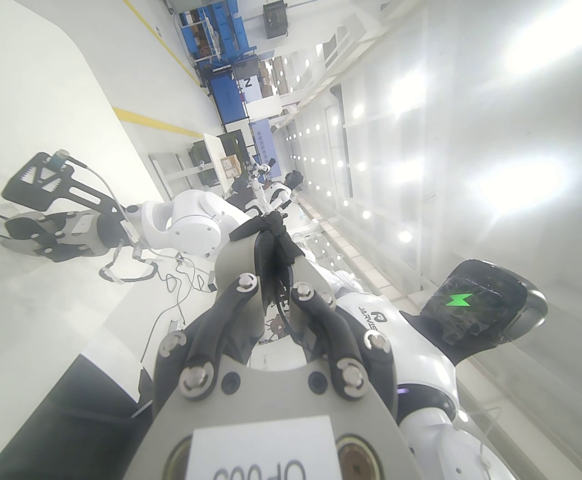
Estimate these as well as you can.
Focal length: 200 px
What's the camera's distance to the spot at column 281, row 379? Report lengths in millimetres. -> It's about 64 mm away.
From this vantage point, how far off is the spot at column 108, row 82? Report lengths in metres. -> It's 1.682 m away.
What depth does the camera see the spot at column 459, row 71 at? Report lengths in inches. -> About 127.1 in.
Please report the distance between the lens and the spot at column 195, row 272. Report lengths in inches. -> Approximately 83.1 in.
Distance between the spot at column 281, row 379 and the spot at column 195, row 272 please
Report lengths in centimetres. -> Straight line: 225.0 cm.
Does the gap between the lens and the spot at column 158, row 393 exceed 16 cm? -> no
